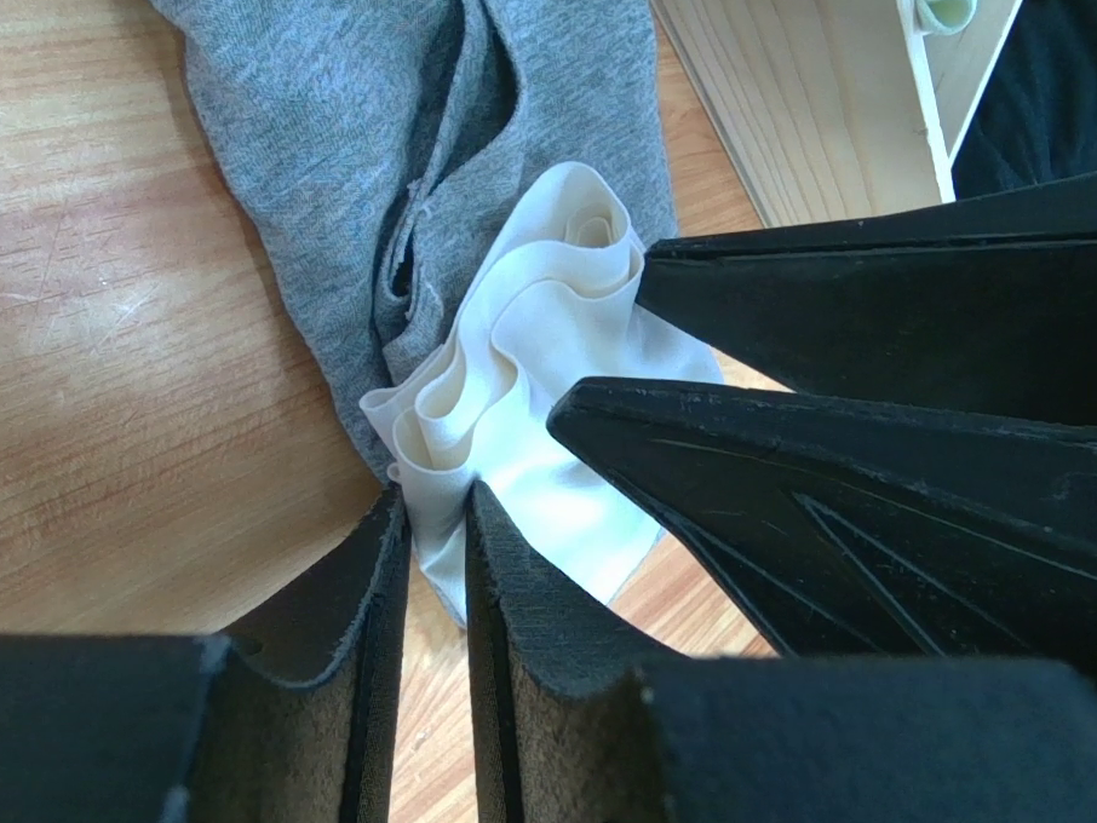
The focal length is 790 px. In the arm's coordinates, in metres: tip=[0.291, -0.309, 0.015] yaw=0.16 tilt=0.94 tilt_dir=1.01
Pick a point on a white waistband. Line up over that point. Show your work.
White waistband: at (510, 375)
Where the gripper would land: (407, 490)
Gap right in the picture ≈ 0.004 m
Gap up in the picture ≈ 0.026 m
Picture right, in the arm's axes = (cos(yaw), sin(yaw)) = (cos(0.16), sin(0.16)) = (0.987, 0.159)
Picture up, in the arm's axes = (-sin(yaw), cos(yaw)) = (-0.159, 0.987)
Move = gap right × picture right + gap up × picture up = 0.004 × (0.987, 0.159) + 0.026 × (-0.159, 0.987) = (0.000, 0.026) m
Target = tip + move = (0.291, -0.309) + (0.000, 0.026) = (0.291, -0.283) m
Length of the move = √(0.000² + 0.026²) = 0.026 m
Lined up to begin with (within 0.02 m)? 0.026 ≥ 0.02, so no
